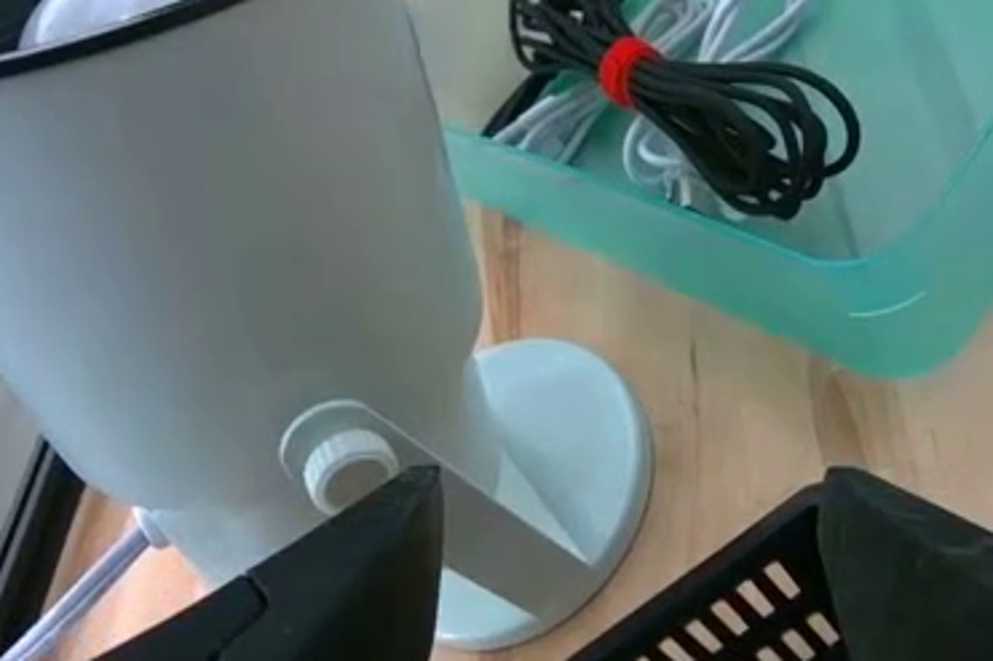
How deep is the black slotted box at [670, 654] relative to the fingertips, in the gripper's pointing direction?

4.9 centimetres

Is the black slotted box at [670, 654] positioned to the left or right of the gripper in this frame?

right

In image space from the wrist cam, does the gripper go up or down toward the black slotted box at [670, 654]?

down

